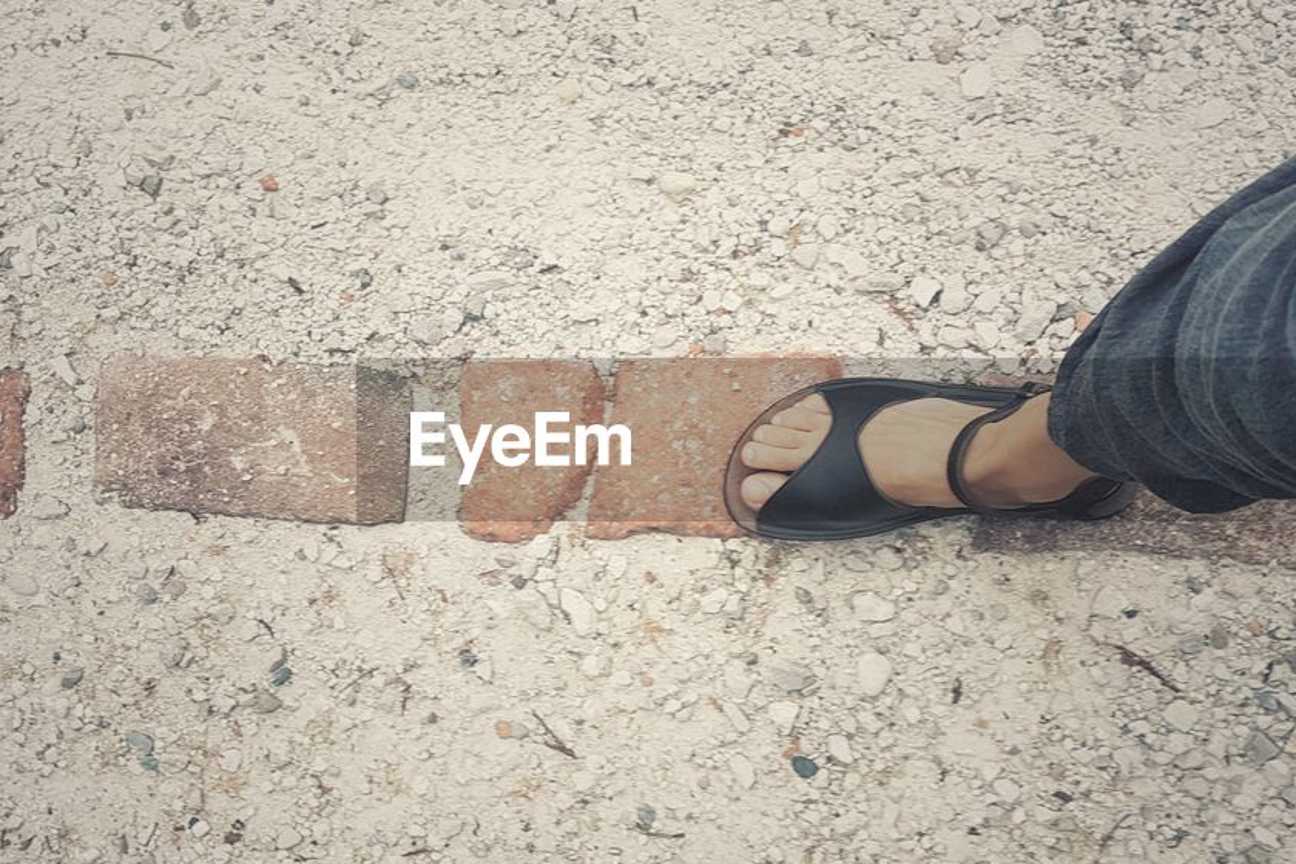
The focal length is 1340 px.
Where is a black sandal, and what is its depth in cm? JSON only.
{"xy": [849, 483], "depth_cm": 79.9}
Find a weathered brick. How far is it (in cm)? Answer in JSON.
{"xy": [1193, 536], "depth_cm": 81.3}
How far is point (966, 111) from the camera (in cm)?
83.5
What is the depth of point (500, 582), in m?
0.833
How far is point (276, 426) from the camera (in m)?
0.845
